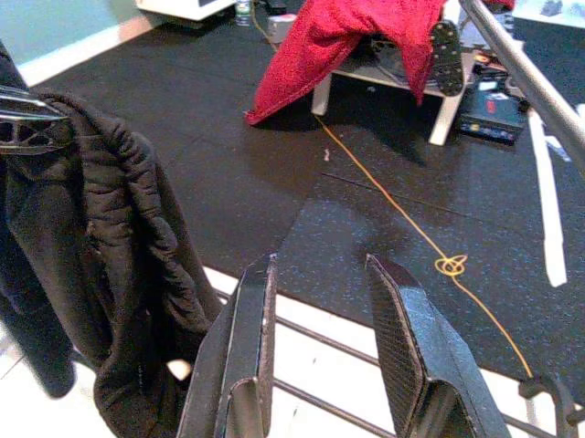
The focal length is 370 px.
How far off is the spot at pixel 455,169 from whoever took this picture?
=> I'd say 48 inches.
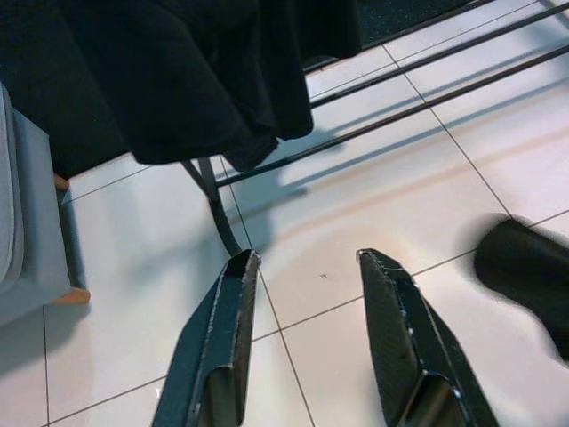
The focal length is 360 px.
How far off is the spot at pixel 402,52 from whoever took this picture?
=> I'd say 39 inches.
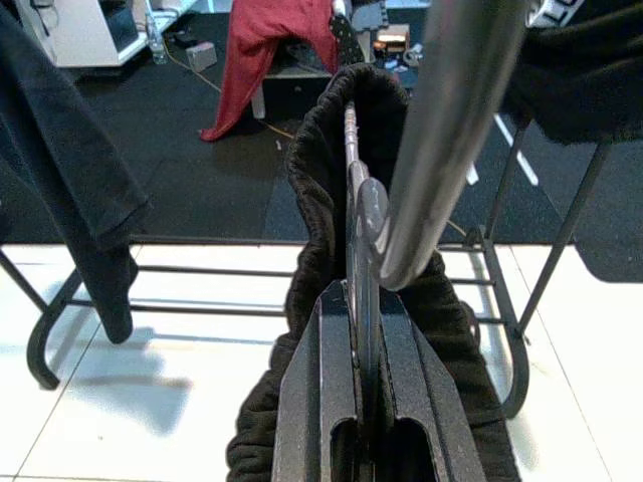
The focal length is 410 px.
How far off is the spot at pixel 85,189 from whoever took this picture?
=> I'd say 22 inches.
